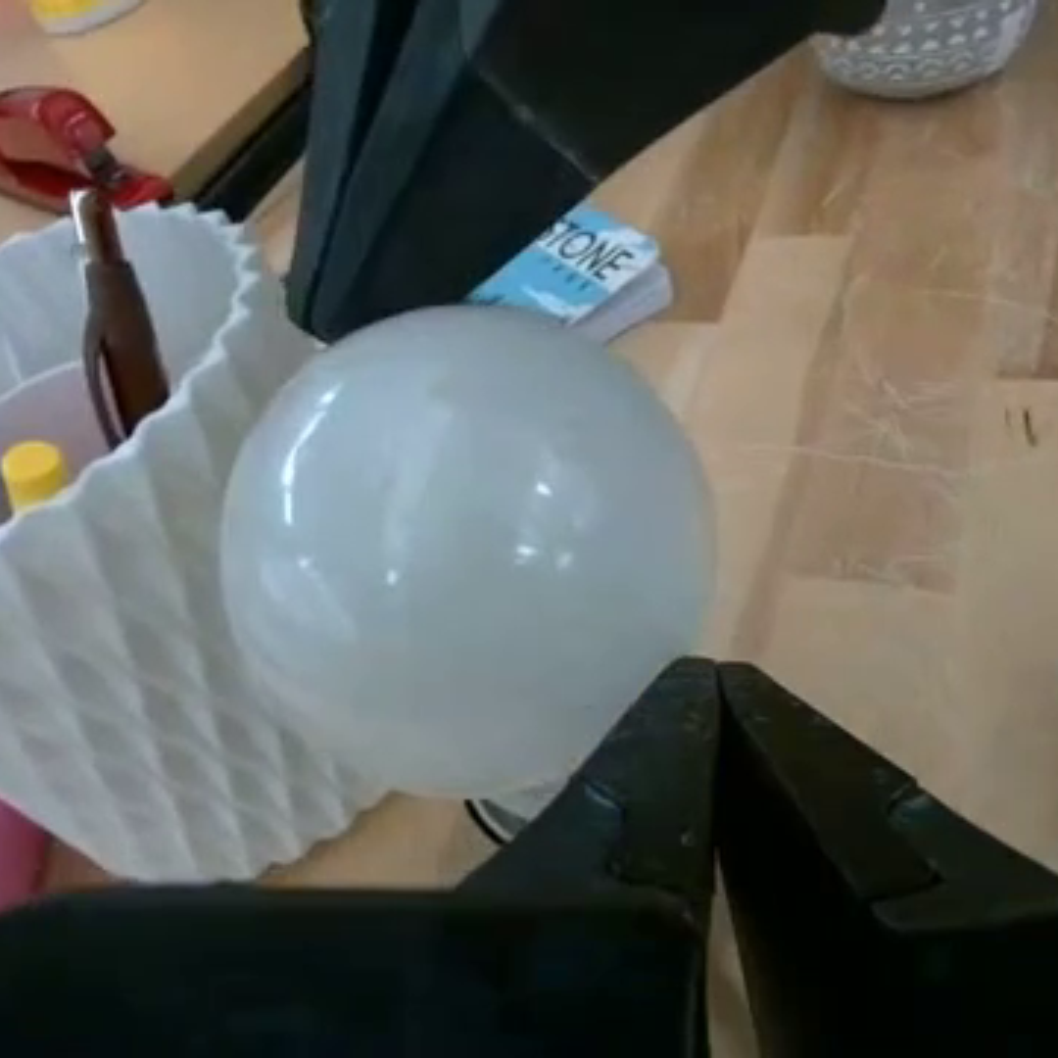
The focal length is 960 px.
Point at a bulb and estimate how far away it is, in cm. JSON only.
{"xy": [471, 533], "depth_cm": 10.4}
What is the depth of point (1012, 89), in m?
0.387
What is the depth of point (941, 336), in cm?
30.2
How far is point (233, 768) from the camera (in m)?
0.199
